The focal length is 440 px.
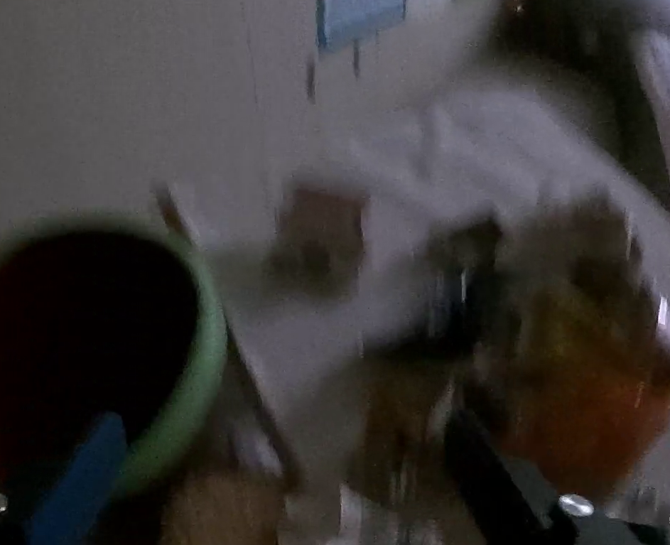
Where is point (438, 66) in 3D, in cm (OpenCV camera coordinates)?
(36.2, -69.6, 133.9)

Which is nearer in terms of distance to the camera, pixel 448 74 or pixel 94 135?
pixel 94 135

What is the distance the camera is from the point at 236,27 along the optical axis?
537 millimetres

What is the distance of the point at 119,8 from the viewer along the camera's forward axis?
36.8 centimetres

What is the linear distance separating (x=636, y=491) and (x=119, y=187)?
2.037ft

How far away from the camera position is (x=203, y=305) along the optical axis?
25.8 cm

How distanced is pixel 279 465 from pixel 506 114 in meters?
0.515

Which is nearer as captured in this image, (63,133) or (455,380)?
(455,380)

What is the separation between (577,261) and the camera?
0.268m

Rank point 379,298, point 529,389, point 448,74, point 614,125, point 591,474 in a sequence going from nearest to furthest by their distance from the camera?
point 591,474, point 529,389, point 379,298, point 448,74, point 614,125

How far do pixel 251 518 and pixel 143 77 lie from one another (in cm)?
47.8

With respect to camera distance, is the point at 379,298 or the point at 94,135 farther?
the point at 94,135

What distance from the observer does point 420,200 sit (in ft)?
1.296

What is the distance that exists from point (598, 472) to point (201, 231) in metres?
0.327

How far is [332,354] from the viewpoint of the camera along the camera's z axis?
28.1 centimetres

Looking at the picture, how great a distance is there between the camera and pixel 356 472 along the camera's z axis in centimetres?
23.0

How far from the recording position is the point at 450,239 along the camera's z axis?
0.334 m

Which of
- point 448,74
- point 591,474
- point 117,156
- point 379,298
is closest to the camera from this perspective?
point 591,474

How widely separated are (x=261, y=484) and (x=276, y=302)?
0.415 feet

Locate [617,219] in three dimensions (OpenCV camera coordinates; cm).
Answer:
(19.5, -3.8, 25.4)

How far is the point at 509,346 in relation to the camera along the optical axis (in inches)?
9.93

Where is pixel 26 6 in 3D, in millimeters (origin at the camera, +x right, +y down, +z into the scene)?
(-276, -258, 275)

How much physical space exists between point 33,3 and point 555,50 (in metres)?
2.594
